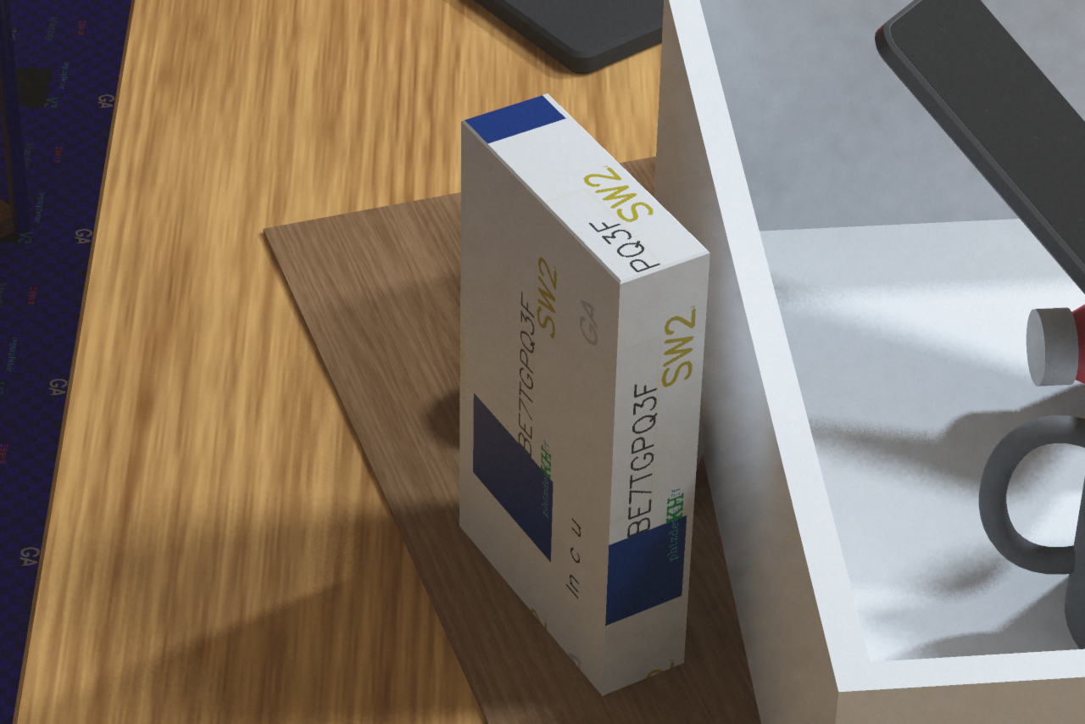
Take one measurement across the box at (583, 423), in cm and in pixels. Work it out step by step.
True size ≈ 19.8 cm
Opposite edges: (582, 671), (586, 131)
Size in pixels = √((586 − 582)² + (671 − 131)²) = 540 px
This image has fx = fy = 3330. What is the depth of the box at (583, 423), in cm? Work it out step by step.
Distance = focal length × true size / size in pixels = 3330 × 19.8 / 540 = 122.1 cm
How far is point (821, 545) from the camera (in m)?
1.067
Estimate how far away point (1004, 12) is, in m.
1.335
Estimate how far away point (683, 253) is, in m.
1.076
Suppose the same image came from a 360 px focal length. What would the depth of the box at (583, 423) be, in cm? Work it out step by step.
Distance = focal length × true size / size in pixels = 360 × 19.8 / 540 = 13.2 cm
